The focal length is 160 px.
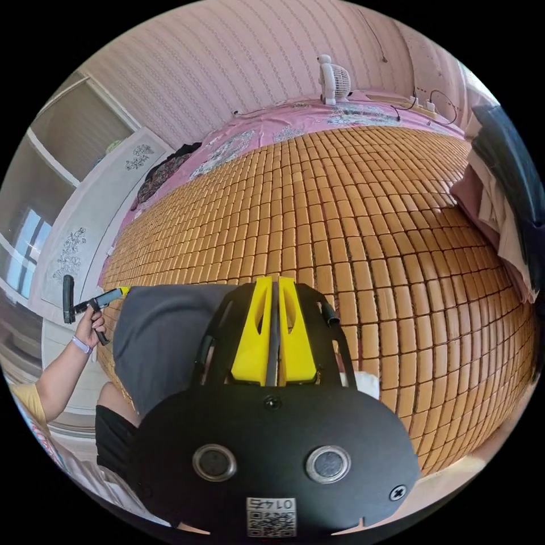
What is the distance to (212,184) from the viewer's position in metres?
0.42

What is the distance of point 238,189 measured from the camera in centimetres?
34.4

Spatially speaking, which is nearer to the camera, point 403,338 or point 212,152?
point 403,338

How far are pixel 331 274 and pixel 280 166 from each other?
0.988 ft

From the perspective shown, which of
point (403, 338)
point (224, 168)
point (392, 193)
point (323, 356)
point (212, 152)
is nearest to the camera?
point (323, 356)

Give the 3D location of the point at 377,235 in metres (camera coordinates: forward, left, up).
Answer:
(0.186, -0.144, 0.059)

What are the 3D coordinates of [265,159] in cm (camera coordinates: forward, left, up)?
(36.8, 2.1, 32.7)

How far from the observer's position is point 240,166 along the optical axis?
397 mm

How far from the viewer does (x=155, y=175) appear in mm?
754

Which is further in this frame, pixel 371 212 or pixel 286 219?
pixel 286 219

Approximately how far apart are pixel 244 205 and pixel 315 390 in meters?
0.33

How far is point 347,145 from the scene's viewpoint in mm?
283

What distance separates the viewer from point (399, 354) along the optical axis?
127 millimetres

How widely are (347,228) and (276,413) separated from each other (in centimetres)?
22.6

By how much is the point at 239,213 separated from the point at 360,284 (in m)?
0.26

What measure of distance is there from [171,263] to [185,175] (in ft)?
1.85

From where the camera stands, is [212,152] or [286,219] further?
[212,152]

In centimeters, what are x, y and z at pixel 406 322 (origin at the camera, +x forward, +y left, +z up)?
(13.5, -14.9, -4.9)

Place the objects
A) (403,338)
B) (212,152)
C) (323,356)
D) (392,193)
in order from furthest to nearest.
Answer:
1. (212,152)
2. (392,193)
3. (403,338)
4. (323,356)

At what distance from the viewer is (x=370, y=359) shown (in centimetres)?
13.9

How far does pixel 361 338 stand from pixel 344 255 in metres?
0.10

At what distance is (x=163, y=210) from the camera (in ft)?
1.65

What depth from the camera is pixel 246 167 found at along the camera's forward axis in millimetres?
380
